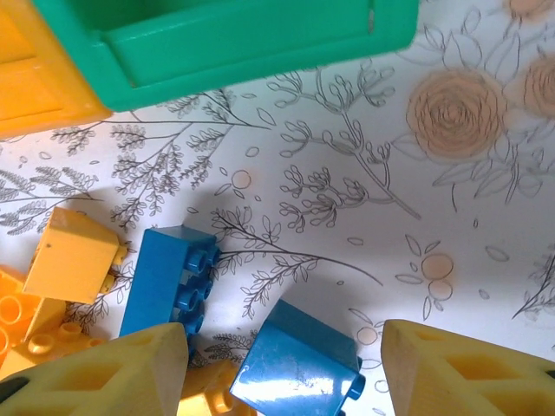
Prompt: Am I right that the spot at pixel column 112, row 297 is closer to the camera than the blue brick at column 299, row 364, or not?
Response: Nope.

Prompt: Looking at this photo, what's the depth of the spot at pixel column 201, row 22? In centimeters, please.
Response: 11.4 cm.

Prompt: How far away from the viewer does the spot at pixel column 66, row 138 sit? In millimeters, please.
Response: 173 mm, roughly.

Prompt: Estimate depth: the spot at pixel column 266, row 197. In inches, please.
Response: Maybe 6.1 in.

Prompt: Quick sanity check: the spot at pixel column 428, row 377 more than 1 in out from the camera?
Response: Yep.

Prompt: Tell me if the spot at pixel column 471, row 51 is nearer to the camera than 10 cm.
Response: Nope.

